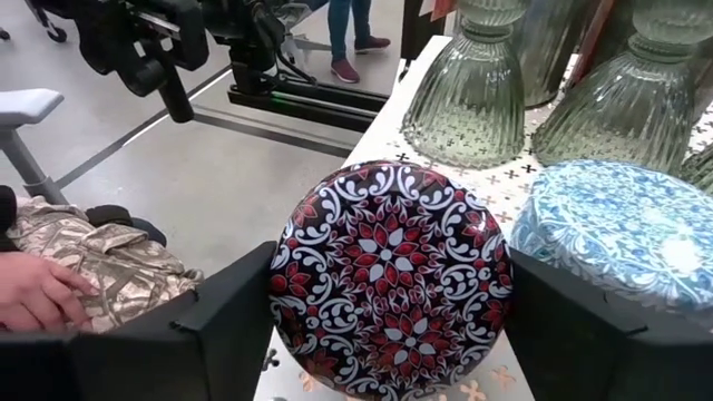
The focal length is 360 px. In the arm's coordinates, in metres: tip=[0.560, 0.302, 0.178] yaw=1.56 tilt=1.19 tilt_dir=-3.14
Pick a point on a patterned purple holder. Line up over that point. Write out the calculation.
Patterned purple holder: at (392, 269)
Spot straight below the gripper: (389, 260)
Offset right in the picture: about 0.000 m
Offset up in the picture: about -0.014 m
Picture right, in the arm's axes = (cos(yaw), sin(yaw)) = (cos(1.56), sin(1.56)) = (0.011, 1.000)
Picture up, in the arm's axes = (-sin(yaw), cos(yaw)) = (-1.000, 0.011)
Move = offset right * picture right + offset up * picture up = 0.000 * (0.011, 1.000) + (-0.014) * (-1.000, 0.011) = (0.014, 0.000) m
New position = tip + move = (0.560, 0.302) + (0.014, 0.000) = (0.574, 0.302) m
Length of the move = sqrt(0.014^2 + 0.000^2) = 0.014 m
Lined up before moving (within 0.02 m)? 0.014 < 0.02, so yes
